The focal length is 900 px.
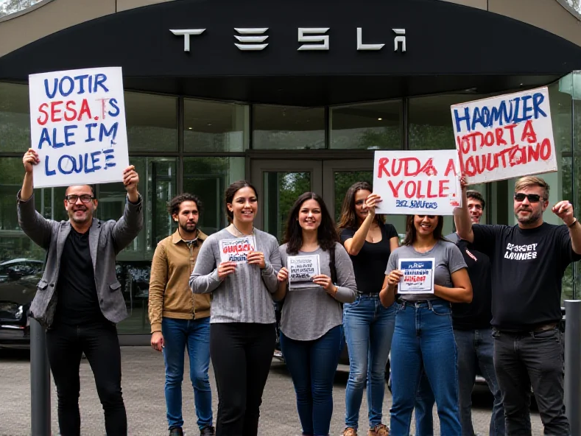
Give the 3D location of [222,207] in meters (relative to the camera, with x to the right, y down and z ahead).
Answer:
(-1.12, -0.18, 14.96)

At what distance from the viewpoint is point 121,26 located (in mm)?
12044

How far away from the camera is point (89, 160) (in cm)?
633

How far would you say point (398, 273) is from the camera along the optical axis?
6.51 m

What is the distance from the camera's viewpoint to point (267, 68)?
12.2m

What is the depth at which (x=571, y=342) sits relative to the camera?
6301mm

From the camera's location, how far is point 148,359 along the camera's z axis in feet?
43.8

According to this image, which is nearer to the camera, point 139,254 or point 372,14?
point 372,14

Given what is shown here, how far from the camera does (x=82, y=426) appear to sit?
821 cm

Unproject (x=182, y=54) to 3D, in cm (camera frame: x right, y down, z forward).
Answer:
(-146, -220, 1214)

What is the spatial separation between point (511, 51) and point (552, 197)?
2722mm

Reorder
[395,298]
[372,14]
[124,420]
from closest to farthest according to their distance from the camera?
1. [124,420]
2. [395,298]
3. [372,14]

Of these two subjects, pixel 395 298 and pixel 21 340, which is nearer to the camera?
pixel 395 298

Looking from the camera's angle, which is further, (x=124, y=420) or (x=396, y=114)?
(x=396, y=114)

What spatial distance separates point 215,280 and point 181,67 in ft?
21.5

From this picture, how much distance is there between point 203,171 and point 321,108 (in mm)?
2249

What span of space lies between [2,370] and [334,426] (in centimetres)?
585

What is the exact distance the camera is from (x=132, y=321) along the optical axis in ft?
48.9

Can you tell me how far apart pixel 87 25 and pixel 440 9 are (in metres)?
4.72

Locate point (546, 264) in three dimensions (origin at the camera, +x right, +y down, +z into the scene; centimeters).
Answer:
(167, 30, 588)

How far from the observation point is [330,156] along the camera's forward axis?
15061mm

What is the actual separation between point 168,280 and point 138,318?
748cm

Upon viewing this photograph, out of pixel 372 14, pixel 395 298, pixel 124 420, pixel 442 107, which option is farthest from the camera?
pixel 442 107
